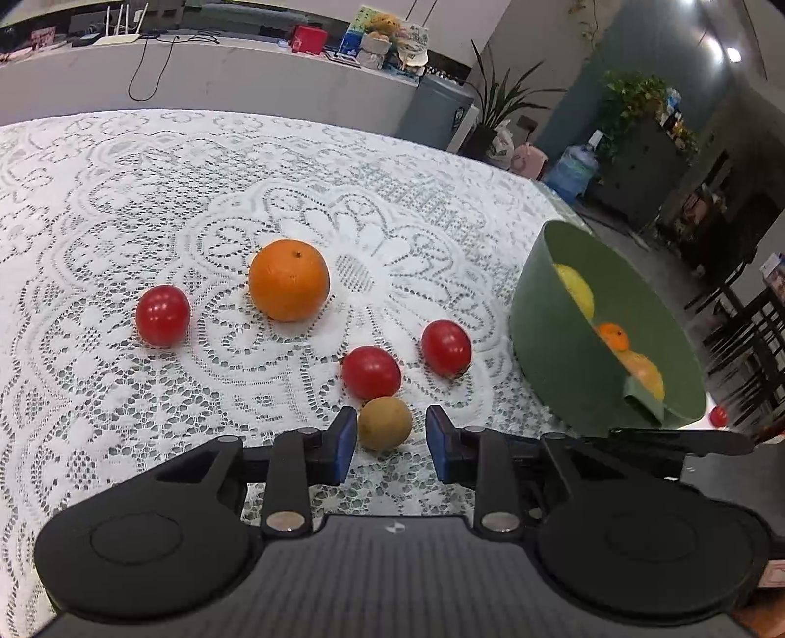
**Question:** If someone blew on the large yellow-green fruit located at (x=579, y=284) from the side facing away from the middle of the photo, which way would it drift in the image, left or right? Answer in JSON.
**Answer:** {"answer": "left"}

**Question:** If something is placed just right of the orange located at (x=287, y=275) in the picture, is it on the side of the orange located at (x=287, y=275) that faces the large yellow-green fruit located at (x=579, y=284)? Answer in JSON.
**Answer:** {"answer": "yes"}

